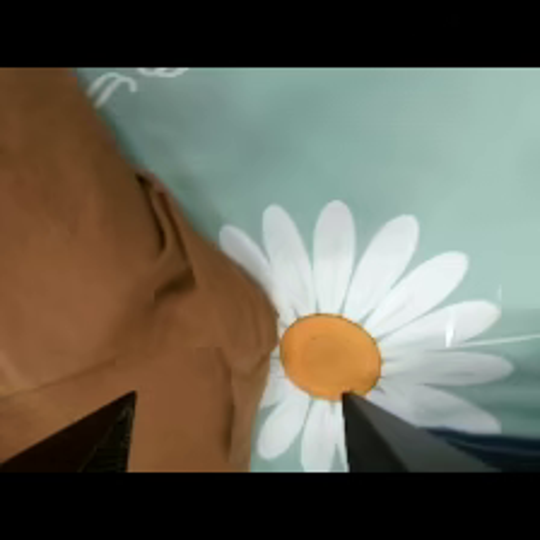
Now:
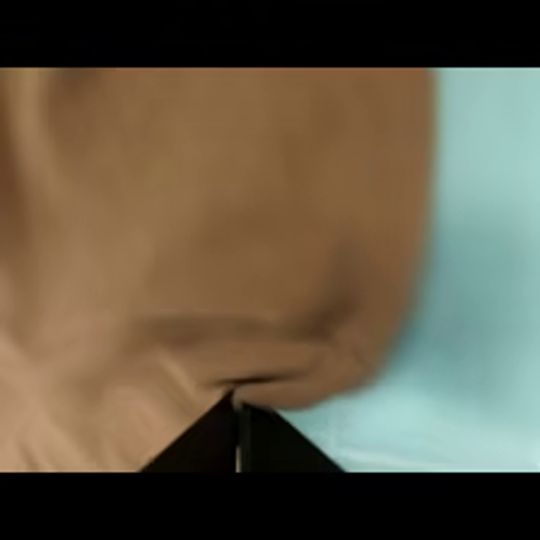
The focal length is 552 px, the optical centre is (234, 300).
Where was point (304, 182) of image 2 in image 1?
[44, 217]
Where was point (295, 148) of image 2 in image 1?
[32, 199]
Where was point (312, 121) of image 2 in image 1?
[35, 183]
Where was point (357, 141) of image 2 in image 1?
[62, 190]
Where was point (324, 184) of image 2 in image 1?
[54, 216]
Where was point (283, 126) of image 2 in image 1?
[21, 188]
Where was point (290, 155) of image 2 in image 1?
[31, 203]
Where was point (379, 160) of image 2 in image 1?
[76, 198]
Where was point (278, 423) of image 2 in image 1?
on the gripper
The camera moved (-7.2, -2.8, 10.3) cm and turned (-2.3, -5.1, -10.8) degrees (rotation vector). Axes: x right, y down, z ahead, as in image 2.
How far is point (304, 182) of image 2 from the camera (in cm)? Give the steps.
Match in image 1: (44, 217)
Lens distortion: small
With the camera's turn undone = (44, 217) rotated by (2.3, 5.1, 10.8) degrees = (116, 168)
Parallax in x = 116 - 304 = -188 px
Pixels from centre = 116 - 234 = -118 px
Depth = (focal length * move right - pixels from centre * move ahead) / parallax = (552 * (-7.2) - (-118) * 10.3) / (-188) = (-3974.4 - (-1215.4)) / (-188) = -2759 / (-188) = 14.7 cm
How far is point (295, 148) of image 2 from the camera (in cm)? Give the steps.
Match in image 1: (32, 199)
Lens distortion: small
With the camera's turn undone = (32, 199) rotated by (2.3, 5.1, 10.8) degrees = (108, 148)
Parallax in x = 108 - 295 = -187 px
Pixels from centre = 108 - 234 = -126 px
Depth = (focal length * move right - pixels from centre * move ahead) / parallax = (552 * (-7.2) - (-126) * 10.3) / (-187) = (-3974.4 - (-1297.8)) / (-187) = -2676.6 / (-187) = 14.3 cm
